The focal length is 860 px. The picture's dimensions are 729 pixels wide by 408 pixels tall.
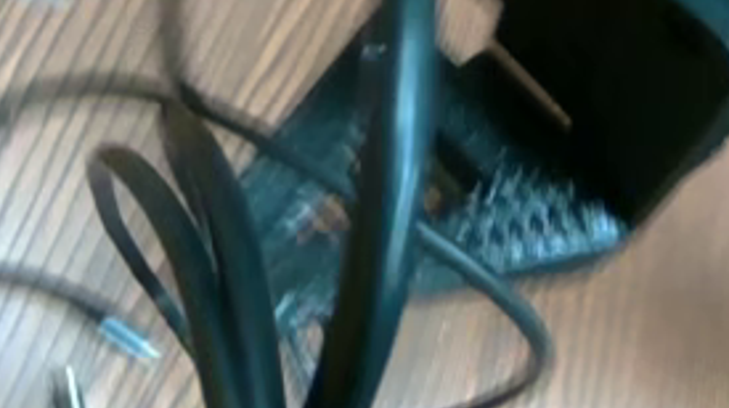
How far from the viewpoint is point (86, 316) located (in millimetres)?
359

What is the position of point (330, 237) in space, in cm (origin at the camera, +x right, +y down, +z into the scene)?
(-0.7, 0.6, 16.1)

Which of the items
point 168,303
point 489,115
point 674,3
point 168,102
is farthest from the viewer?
point 168,102

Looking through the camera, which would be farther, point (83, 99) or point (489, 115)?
point (83, 99)

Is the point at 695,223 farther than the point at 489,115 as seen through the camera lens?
Yes

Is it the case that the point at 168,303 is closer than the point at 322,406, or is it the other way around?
the point at 322,406

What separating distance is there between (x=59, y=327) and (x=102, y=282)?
2.6 centimetres

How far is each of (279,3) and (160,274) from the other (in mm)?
157

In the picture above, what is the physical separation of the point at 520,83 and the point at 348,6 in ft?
0.966

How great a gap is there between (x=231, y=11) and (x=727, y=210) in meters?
0.309

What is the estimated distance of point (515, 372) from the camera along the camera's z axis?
0.432 metres

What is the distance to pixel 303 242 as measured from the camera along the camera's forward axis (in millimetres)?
160

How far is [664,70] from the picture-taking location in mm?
142

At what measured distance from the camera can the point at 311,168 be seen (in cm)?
16.9

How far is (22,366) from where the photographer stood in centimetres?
34.3

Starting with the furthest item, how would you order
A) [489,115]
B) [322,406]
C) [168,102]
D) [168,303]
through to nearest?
[168,102] > [168,303] > [489,115] > [322,406]

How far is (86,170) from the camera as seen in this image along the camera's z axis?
1.232ft

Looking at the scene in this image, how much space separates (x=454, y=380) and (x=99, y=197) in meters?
0.186

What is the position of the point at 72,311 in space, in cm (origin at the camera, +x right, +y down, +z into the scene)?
(-12.3, 4.5, 35.8)

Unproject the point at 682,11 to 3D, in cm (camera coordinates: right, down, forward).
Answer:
(4.8, -2.9, 13.2)

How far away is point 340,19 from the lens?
0.453 m

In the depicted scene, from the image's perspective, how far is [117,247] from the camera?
373 millimetres
